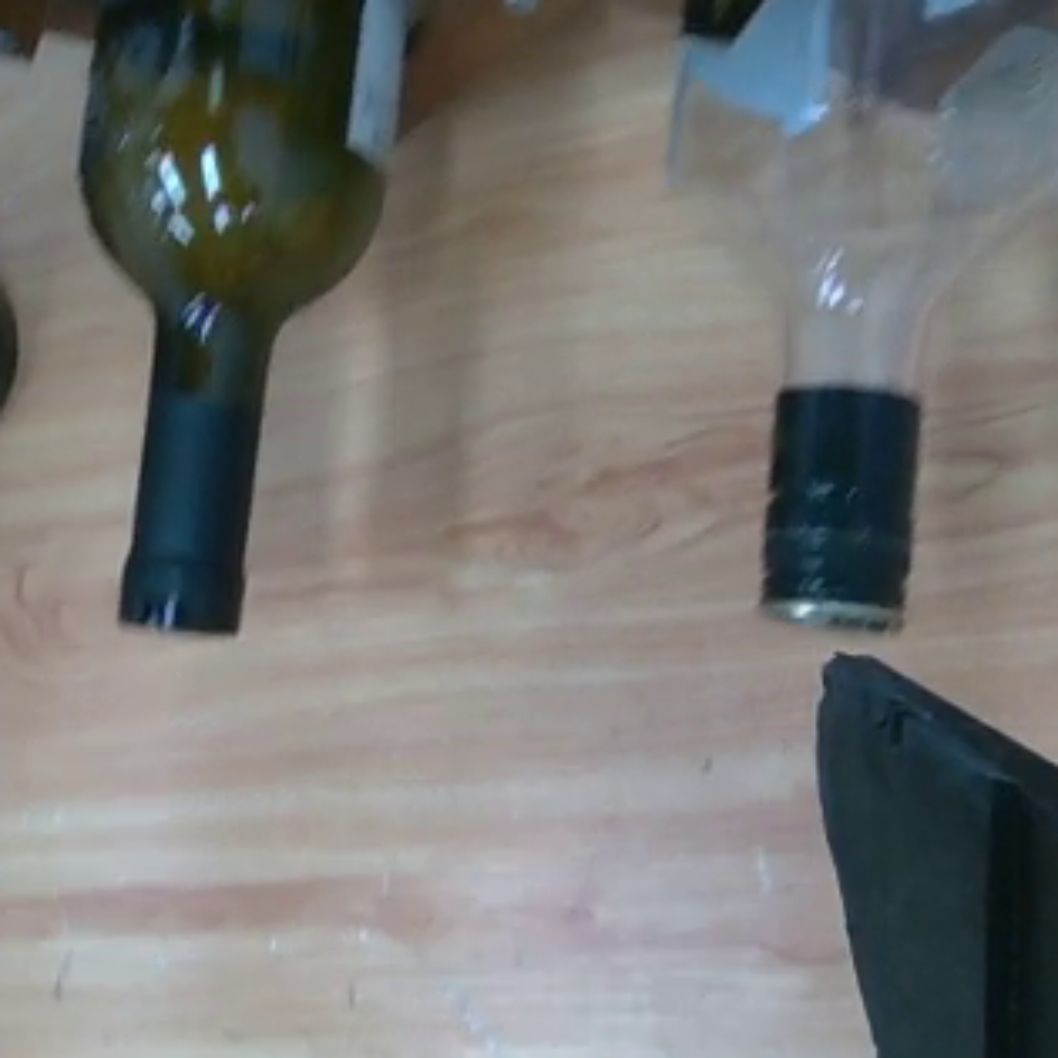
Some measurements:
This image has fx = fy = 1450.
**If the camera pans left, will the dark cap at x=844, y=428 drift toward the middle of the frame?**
No.

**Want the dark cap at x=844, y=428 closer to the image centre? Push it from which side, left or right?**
Right.

